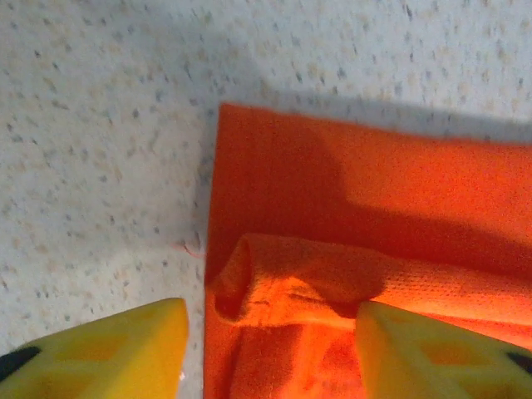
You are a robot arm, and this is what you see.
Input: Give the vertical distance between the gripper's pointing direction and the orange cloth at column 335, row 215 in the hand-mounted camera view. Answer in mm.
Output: 14 millimetres up
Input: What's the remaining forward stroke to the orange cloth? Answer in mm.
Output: approx. 34 millimetres
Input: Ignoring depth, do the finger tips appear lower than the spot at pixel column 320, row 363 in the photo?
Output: no
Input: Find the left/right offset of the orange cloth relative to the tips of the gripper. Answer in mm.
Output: 23 millimetres to the right
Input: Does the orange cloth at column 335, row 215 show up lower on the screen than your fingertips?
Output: no
